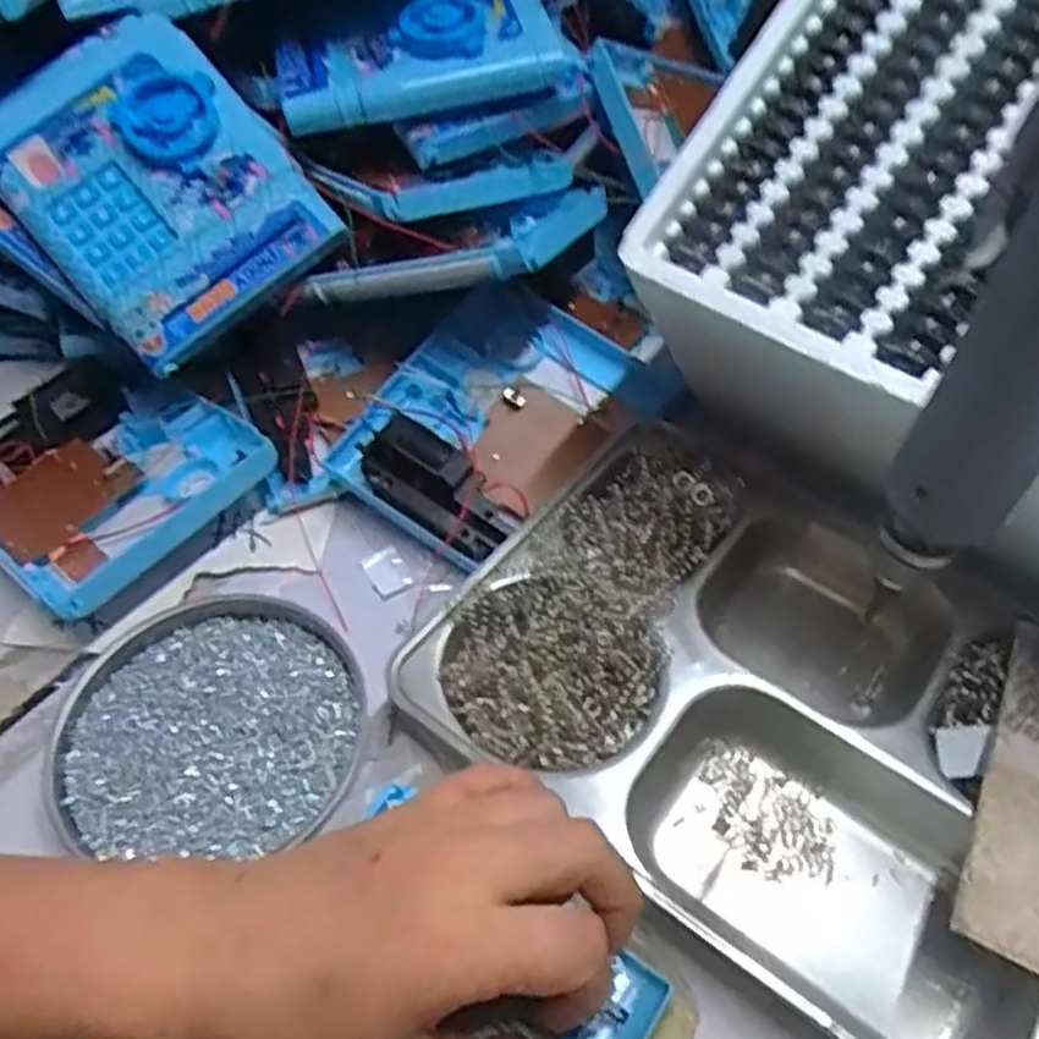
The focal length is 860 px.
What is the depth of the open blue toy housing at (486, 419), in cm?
49.5
